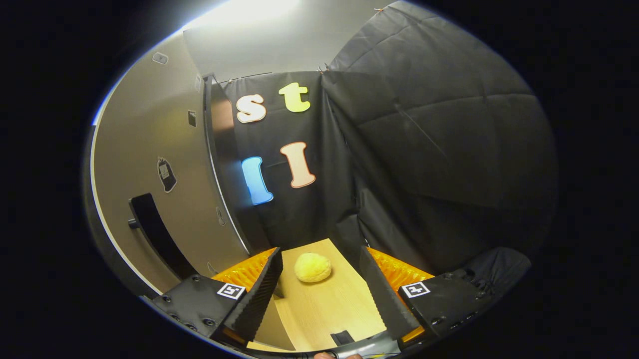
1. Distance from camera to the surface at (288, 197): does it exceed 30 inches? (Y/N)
Y
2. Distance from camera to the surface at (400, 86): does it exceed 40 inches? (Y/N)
N
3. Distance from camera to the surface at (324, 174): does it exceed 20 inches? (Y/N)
Y
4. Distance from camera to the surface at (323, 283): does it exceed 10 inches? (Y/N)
Y
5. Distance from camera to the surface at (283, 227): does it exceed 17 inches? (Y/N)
Y
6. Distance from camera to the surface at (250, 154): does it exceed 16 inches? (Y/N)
Y
